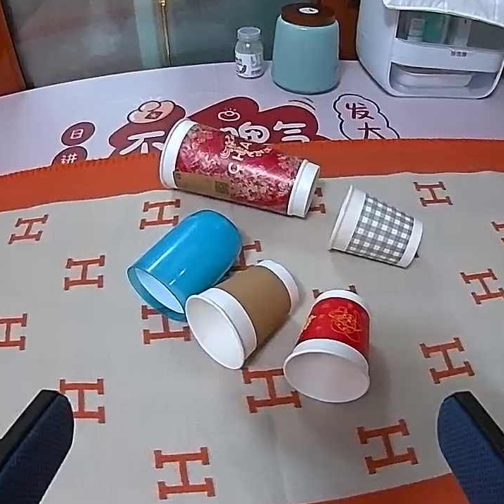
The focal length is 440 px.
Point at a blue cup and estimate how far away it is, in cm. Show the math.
Location: (195, 254)
Edge pixels: (146, 304), (229, 221)
Apparent span = √((229 - 146)² + (304 - 221)²) = 117 px
True span ≈ 11.4 cm
Distance = focal length · true span / apparent span = 440 · 11.4 / 117 = 42.9 cm
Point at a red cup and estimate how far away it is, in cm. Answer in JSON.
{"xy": [332, 318], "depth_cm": 34.5}
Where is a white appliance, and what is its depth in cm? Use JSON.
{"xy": [442, 6], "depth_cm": 50.0}
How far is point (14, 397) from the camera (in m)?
0.36
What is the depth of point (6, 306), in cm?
41.8
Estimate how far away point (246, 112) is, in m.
0.63
